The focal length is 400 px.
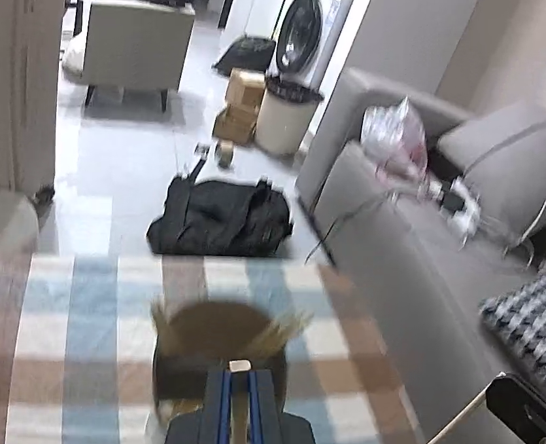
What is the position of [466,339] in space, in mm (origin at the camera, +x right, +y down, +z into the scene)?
(378, 211, 691)

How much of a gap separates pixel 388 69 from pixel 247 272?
1.431 meters

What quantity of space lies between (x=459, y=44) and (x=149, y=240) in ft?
5.351

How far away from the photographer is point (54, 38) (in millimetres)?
779

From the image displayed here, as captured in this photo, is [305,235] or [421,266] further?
[305,235]

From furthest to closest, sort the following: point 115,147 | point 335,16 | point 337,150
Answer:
point 335,16
point 115,147
point 337,150

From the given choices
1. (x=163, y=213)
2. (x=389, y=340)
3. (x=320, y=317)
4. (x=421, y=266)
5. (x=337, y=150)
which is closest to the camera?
(x=320, y=317)

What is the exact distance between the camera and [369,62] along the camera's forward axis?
5.378 ft

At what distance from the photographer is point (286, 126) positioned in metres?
1.612

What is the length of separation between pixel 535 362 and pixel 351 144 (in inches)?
31.04

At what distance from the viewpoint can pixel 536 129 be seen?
1.013 meters

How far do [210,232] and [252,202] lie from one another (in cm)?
19.8

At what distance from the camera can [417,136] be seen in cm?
112.7

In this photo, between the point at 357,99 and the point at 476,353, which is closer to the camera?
the point at 476,353

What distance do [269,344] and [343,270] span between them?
0.844 metres

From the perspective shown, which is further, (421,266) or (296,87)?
(296,87)

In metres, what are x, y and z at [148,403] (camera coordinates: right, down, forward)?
(-0.137, 0.198, 0.399)

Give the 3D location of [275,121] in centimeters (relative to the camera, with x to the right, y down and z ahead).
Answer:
(1.5, -40.9, 160.7)

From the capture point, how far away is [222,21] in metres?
3.212

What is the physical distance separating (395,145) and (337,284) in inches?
21.38

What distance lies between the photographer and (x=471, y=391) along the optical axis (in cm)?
64.2

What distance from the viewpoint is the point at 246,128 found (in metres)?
1.668

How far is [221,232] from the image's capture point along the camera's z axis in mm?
1063
